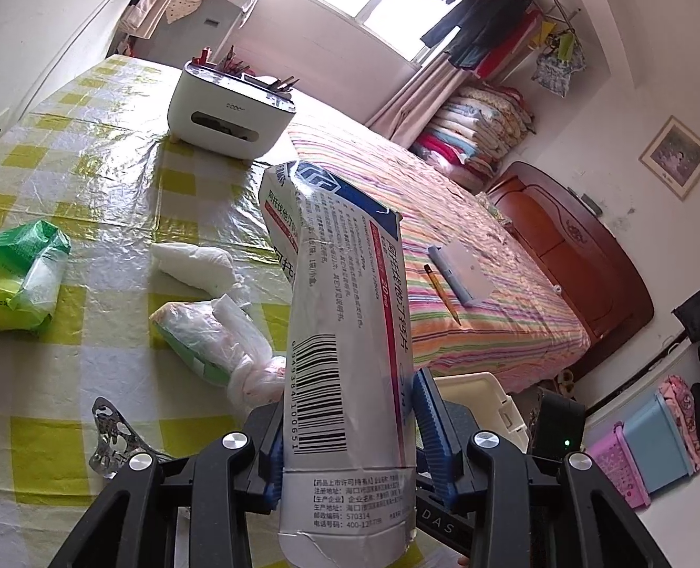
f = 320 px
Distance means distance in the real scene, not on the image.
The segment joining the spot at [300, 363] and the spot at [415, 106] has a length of 3.06 m.
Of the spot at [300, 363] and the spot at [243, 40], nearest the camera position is the spot at [300, 363].
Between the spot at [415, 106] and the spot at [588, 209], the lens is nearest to the spot at [588, 209].
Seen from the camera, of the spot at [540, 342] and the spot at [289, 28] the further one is the spot at [289, 28].
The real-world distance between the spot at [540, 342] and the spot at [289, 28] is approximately 2.64 m.
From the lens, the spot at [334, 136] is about 0.97 m away.
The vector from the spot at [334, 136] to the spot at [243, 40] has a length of 1.82 m.
